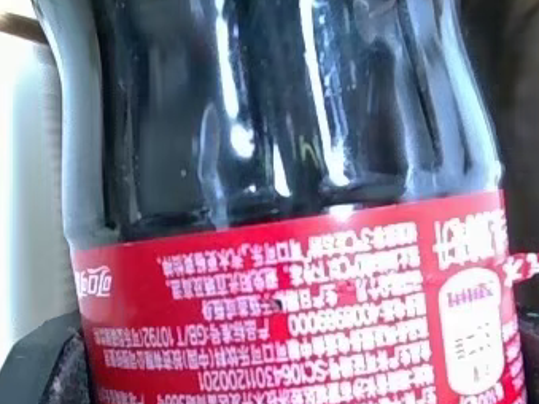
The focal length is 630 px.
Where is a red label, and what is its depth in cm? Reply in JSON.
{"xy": [310, 369], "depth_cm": 6.3}
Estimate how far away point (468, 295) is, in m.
0.07
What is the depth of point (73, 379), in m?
0.08
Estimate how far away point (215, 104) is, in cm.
6.8
